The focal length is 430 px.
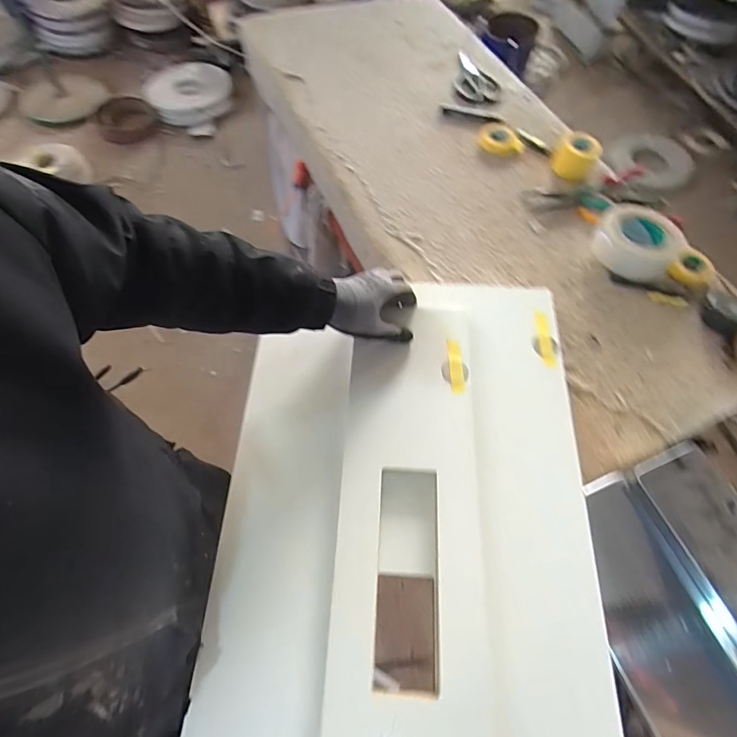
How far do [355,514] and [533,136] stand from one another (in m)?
0.79

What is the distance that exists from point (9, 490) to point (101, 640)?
0.13m

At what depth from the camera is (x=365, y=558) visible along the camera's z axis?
1.597 feet

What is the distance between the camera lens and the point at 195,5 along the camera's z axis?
83.89 inches

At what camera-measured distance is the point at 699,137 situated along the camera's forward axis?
6.811ft

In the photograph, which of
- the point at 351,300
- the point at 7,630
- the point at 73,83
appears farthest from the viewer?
the point at 73,83

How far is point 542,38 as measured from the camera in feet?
7.29

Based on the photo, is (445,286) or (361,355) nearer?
(361,355)

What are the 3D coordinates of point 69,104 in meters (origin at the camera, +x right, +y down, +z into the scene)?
(-1.408, -1.242, 2.008)

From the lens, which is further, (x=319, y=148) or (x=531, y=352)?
(x=319, y=148)

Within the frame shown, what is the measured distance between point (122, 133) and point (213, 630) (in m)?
2.30

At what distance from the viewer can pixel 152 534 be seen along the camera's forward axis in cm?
33.4

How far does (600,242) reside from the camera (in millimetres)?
697

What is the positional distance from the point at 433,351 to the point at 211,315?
11.01 inches

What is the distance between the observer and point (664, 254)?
2.164 ft

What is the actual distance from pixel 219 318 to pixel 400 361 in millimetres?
231

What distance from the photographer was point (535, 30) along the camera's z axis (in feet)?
6.01

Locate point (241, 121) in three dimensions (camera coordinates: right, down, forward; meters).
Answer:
(-0.601, -1.164, 2.012)

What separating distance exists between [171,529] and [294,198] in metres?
0.98

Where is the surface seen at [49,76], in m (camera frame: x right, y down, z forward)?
(-1.452, -1.327, 1.941)

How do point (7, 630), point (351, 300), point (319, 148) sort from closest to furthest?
point (7, 630) < point (351, 300) < point (319, 148)

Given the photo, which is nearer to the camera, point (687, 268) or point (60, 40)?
point (687, 268)

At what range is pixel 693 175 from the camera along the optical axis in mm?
2121
